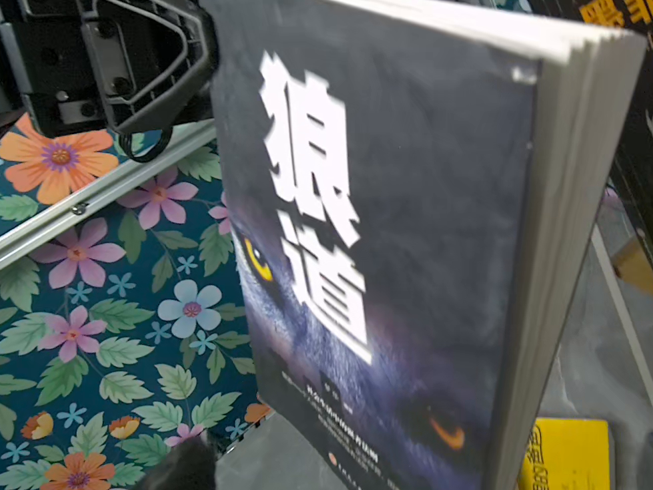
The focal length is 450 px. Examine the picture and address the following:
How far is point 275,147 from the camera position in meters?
0.158

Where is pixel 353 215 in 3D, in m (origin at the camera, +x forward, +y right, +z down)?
(0.135, 0.009, -0.008)

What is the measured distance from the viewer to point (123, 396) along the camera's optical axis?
30.47 inches

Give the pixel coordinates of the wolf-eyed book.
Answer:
(395, 241)

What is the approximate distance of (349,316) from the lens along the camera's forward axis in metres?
0.159

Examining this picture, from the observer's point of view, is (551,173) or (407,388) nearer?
(551,173)

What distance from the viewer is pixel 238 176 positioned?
0.628ft

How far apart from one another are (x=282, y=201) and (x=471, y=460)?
101mm

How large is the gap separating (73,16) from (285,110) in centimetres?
12.4

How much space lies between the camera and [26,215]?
658mm

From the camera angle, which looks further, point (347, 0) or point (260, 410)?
point (260, 410)

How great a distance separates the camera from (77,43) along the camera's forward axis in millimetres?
220

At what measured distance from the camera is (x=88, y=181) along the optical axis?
662 millimetres

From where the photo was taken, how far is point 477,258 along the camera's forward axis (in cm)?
10.0

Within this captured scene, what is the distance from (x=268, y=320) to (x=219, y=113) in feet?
0.296

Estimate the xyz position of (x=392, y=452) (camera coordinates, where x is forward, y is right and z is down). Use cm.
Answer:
(17.2, 2.6, 7.1)

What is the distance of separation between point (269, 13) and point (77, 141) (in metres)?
0.592

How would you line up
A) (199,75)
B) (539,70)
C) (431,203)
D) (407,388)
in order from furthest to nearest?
(199,75) > (407,388) > (431,203) > (539,70)
